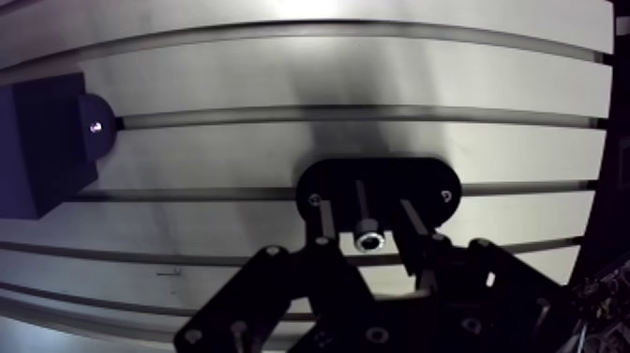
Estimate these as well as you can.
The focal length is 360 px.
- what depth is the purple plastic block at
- approximately 17.0 centimetres
